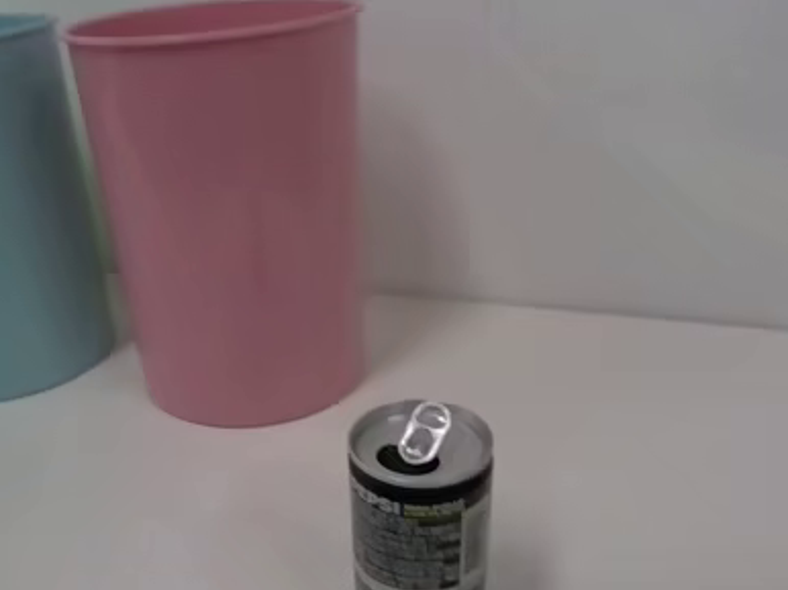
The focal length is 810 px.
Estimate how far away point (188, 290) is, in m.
0.437
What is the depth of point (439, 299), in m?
0.610
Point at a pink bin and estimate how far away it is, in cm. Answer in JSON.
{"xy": [229, 170], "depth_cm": 39.8}
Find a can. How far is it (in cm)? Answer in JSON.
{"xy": [419, 493], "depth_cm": 27.0}
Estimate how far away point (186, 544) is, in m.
0.401
